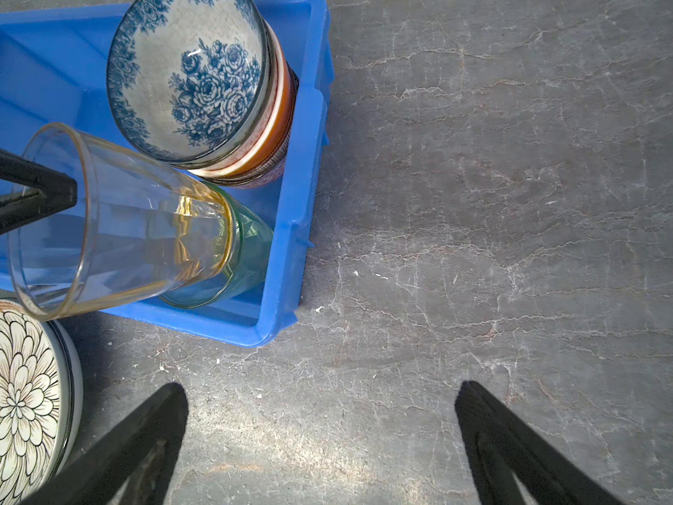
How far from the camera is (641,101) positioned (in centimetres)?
25.1

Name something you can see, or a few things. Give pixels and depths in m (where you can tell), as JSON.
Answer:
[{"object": "stacked patterned ceramic bowls", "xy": [188, 79], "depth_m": 0.219}, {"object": "tall translucent amber cup", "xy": [118, 225], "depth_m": 0.118}, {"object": "translucent green cup", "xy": [249, 251]}, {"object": "shallow blue plastic bin", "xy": [304, 128], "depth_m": 0.191}]

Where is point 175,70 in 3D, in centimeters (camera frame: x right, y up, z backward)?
(-12.7, 13.5, -21.4)

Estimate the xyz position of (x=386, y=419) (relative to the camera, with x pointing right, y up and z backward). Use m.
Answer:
(0.041, -0.133, -0.253)

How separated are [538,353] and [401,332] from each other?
0.106 m

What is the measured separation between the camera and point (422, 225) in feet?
0.877

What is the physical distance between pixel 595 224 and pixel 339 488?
0.296 metres

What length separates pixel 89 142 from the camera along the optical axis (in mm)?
117

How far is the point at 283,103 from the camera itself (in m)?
0.190

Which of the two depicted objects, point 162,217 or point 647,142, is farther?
point 647,142

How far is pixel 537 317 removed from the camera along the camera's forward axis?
24.5cm

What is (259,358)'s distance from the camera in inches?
10.90

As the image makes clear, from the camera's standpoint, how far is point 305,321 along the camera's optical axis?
0.900 ft

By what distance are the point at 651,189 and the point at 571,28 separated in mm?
151

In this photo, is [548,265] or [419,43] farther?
[419,43]

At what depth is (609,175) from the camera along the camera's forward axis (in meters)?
0.248

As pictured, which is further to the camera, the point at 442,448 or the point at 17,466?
the point at 17,466

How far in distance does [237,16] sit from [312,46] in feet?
0.174
